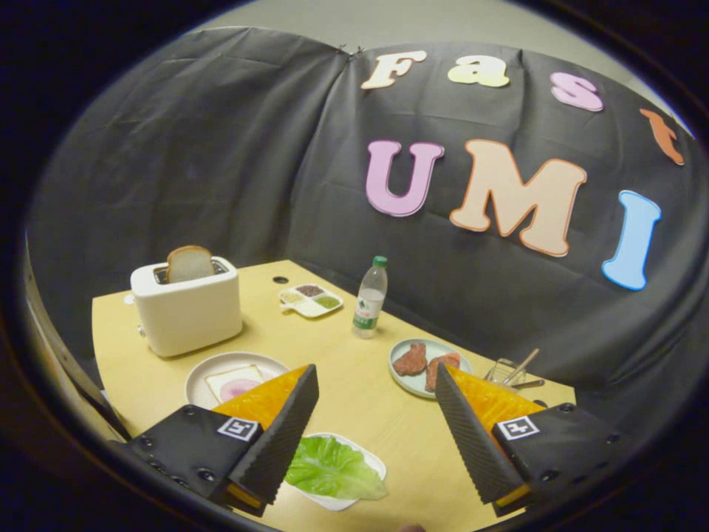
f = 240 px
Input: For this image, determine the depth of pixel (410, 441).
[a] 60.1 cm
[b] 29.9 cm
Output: b
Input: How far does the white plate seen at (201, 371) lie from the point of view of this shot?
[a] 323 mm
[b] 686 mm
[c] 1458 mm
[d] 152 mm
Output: a
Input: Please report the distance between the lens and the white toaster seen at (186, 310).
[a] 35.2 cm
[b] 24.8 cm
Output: a
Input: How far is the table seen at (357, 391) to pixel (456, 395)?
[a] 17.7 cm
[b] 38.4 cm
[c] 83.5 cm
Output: b
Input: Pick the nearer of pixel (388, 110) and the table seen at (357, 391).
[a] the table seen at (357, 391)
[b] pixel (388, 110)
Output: a
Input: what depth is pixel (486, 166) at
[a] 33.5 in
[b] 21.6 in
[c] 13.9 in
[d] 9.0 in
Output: b
